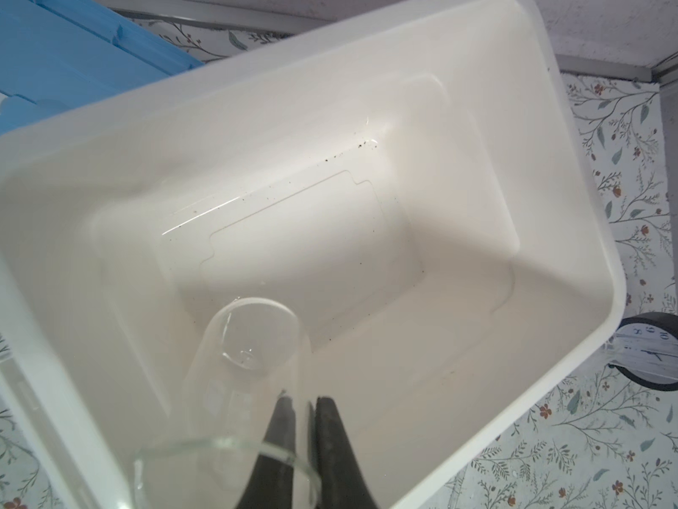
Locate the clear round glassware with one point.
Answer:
(245, 352)

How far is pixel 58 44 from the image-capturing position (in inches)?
10.04

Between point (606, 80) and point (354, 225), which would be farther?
point (606, 80)

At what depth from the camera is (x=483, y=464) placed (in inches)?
15.36

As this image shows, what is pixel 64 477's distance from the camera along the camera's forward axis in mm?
116

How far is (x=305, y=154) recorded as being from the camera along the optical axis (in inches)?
12.76

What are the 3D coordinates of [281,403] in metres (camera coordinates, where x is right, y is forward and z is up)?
(-0.021, 0.099, -0.049)

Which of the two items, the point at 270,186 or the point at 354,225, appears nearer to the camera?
the point at 270,186

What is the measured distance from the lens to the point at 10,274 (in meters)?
0.10

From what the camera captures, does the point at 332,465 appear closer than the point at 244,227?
Yes

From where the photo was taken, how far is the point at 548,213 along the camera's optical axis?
9.14 inches

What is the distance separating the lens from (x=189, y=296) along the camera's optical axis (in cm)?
28.1

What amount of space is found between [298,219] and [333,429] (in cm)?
26.7

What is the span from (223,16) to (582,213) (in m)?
0.40

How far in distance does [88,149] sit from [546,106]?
0.876ft

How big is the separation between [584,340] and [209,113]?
27.0 cm

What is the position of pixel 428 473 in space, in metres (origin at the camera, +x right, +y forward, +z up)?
(0.048, 0.165, -0.113)

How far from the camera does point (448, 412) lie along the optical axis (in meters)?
0.20
